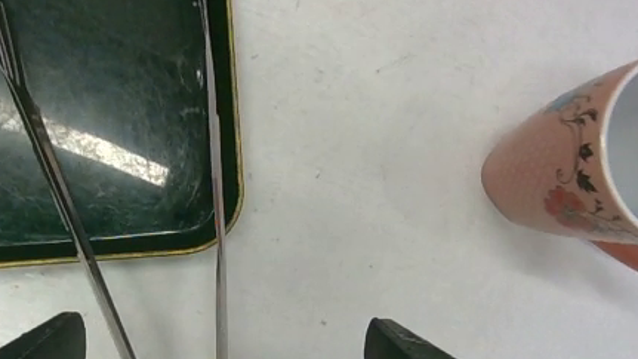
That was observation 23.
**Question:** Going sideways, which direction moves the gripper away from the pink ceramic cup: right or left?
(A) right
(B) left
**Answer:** (B)

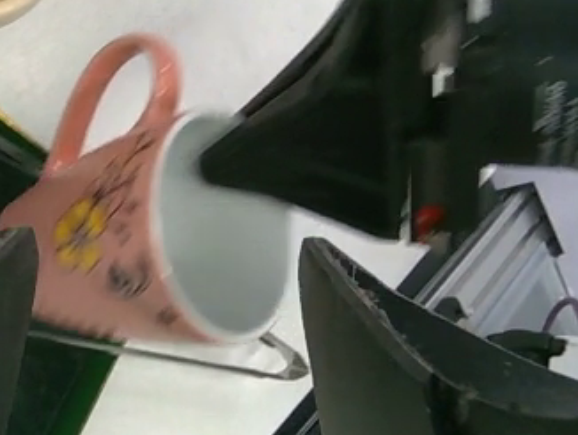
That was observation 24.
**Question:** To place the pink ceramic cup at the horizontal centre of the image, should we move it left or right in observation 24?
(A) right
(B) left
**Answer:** (A)

